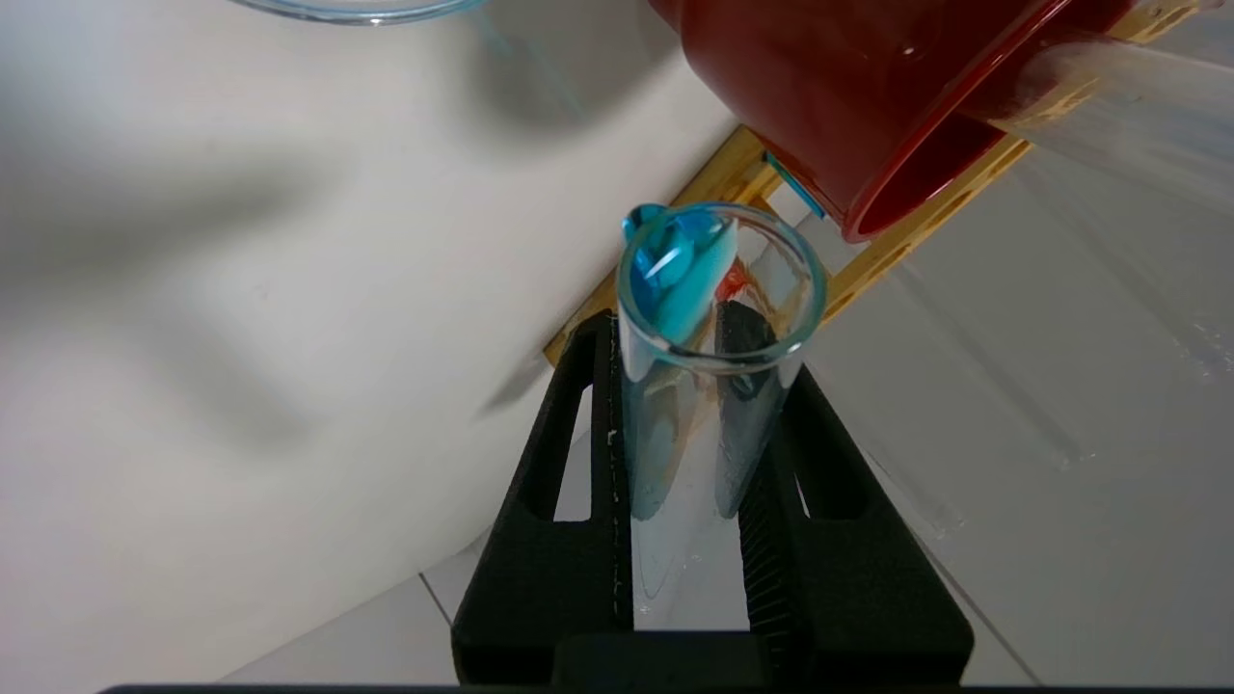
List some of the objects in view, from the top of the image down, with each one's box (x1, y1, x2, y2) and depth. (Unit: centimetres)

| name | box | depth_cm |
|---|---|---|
| red cup | [650, 0, 1135, 242] | 12.0 |
| wooden rack | [545, 0, 1203, 366] | 28.4 |
| clear plastic tube | [964, 32, 1234, 213] | 9.5 |

